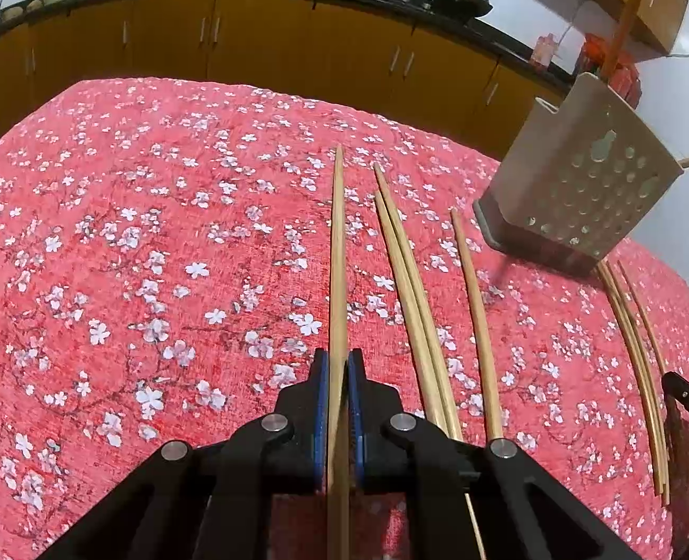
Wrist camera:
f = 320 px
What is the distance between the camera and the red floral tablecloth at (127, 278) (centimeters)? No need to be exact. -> That's 13 centimeters.
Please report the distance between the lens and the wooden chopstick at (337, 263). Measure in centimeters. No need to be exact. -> Close to 17 centimeters.
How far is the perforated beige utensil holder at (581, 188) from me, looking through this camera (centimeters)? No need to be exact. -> Around 17 centimeters.
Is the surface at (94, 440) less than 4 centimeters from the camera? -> No.
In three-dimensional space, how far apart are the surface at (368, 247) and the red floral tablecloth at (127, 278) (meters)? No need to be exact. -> Somewhere around 0.13 meters.
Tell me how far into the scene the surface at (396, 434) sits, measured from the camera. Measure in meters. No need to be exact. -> 0.07 meters from the camera.
